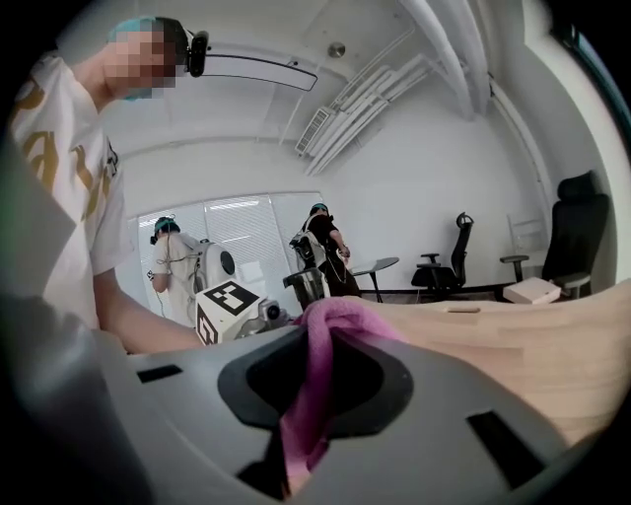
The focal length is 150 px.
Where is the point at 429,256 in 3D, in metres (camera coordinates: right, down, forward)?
(1.450, -0.008, 1.711)

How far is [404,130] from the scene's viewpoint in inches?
61.27

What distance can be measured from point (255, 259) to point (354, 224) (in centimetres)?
186.2

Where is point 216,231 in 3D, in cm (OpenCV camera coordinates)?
(-159.3, -40.9, 205.5)

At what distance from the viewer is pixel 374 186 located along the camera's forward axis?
223.3cm

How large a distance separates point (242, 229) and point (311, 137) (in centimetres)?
185.5

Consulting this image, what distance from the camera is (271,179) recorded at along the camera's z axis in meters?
2.529

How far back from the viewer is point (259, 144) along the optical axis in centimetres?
242.5

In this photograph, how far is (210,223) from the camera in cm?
201.9

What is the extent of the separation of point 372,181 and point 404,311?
2.353m

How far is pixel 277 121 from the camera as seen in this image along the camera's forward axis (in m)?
2.052

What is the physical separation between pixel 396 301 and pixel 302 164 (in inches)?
122.69

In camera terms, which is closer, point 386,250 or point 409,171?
point 409,171

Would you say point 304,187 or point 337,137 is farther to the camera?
point 304,187

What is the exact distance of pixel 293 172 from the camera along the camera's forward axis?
2737 mm

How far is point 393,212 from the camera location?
2.071m

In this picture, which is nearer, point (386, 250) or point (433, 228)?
point (433, 228)

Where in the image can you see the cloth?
[330,324]
